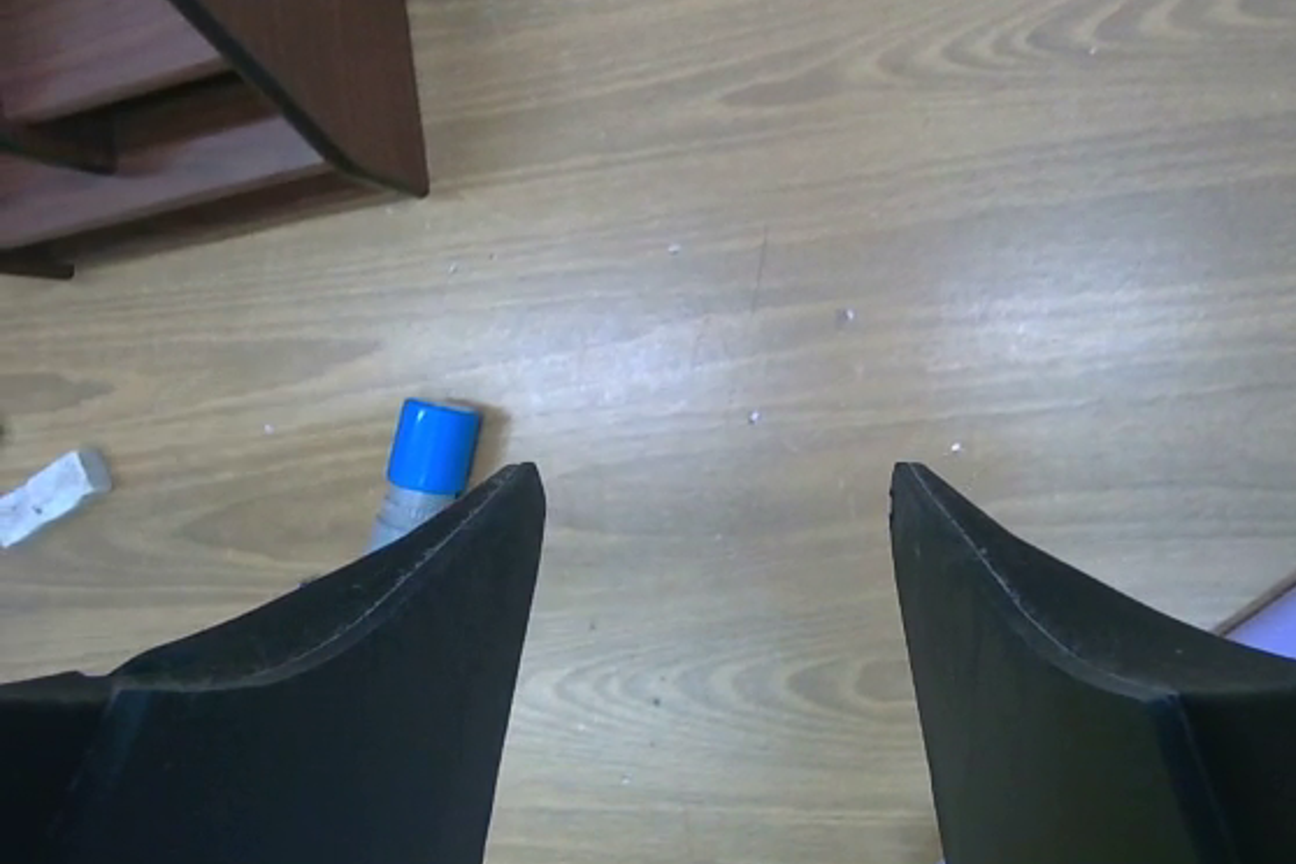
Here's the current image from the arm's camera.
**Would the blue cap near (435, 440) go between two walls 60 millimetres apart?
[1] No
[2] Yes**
2

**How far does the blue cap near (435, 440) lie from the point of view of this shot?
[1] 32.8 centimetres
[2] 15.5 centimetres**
1

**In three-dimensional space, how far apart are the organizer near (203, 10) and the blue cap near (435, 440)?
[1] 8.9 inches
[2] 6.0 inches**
2

